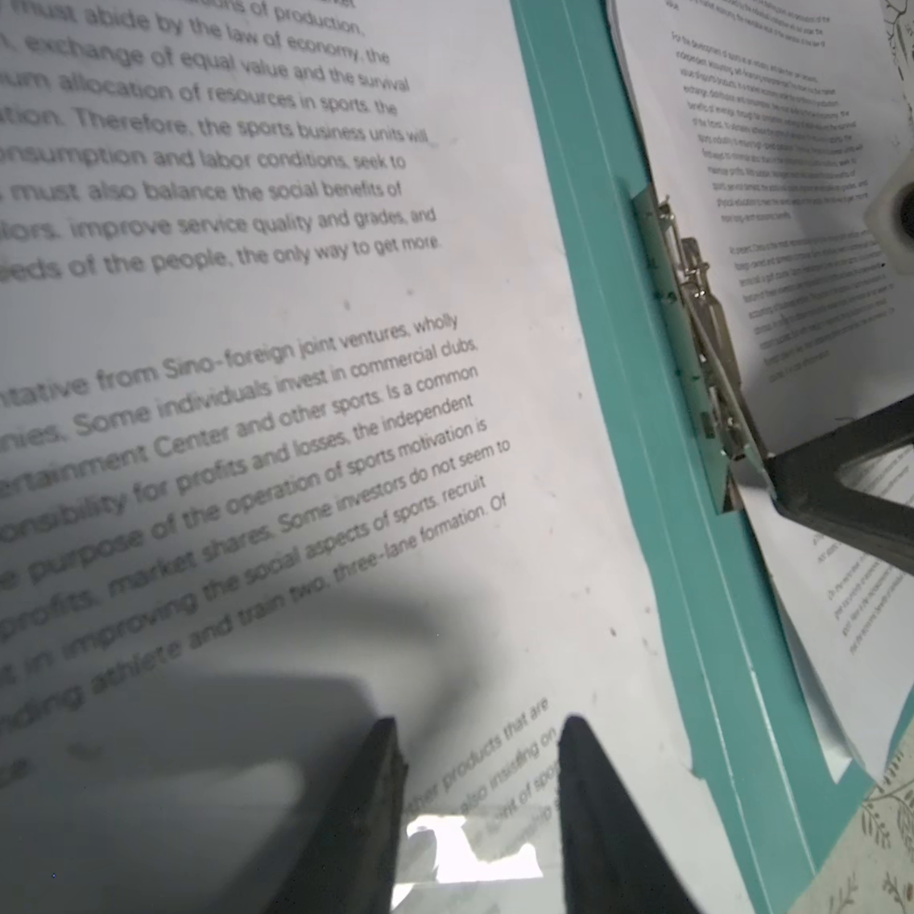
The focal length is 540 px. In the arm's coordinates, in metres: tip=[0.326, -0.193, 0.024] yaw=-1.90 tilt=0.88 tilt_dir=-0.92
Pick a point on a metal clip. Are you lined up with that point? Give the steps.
Metal clip: at (698, 333)
Spot straight below the gripper: (438, 739)
Gap right in the picture ~ 0.083 m
Gap up in the picture ~ 0.094 m
Picture right, in the arm's axes = (cos(yaw), sin(yaw)) = (cos(-1.90), sin(-1.90)) = (-0.323, -0.946)
Picture up, in the arm's axes = (-sin(yaw), cos(yaw)) = (0.946, -0.323)
Move = gap right * picture right + gap up * picture up = 0.083 * (-0.323, -0.946) + 0.094 * (0.946, -0.323) = (0.062, -0.109) m
Target = tip + move = (0.326, -0.193) + (0.062, -0.109) = (0.388, -0.302) m
Distance to move = sqrt(0.062**2 + (-0.109)**2) = 0.125 m
Lined up (within 0.02 m)? 0.125 >= 0.02, so no
